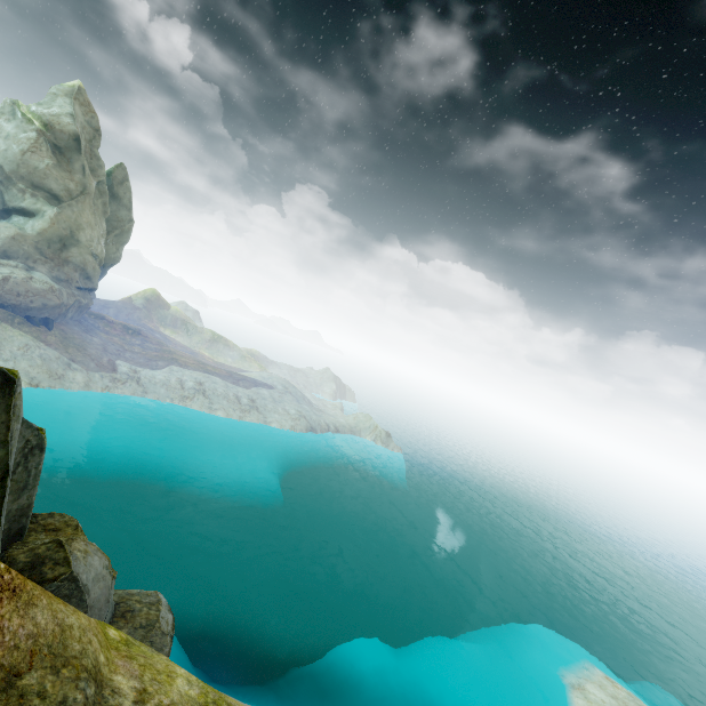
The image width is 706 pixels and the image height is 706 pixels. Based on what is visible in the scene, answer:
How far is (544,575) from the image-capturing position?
6122cm

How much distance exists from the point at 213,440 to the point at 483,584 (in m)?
40.8

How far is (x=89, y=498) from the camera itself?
30748 millimetres

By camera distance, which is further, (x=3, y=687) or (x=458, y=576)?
(x=458, y=576)

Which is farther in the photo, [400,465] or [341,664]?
[400,465]

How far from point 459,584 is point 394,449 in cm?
2152

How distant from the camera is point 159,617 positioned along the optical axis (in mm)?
13839

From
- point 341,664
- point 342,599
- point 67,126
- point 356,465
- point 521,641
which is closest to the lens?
point 341,664

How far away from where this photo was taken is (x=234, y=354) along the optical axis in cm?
7585

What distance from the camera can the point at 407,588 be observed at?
139 ft

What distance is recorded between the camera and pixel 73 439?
31.1 meters

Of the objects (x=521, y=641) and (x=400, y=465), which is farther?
(x=400, y=465)

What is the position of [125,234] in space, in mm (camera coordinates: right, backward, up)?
(-37176, -58730, 19160)

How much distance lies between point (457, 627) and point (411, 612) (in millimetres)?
5264

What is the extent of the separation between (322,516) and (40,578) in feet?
147

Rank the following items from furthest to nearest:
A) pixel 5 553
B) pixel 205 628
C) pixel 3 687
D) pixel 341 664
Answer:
1. pixel 205 628
2. pixel 341 664
3. pixel 5 553
4. pixel 3 687

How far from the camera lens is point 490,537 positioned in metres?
69.1

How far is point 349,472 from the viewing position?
198ft

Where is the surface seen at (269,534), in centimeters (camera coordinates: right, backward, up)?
(-854, -3700, -1832)

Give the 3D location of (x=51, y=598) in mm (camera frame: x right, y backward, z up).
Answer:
(-4774, -5762, -3885)

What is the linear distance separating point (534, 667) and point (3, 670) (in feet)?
94.4

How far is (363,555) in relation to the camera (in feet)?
150

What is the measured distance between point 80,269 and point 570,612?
3133 inches
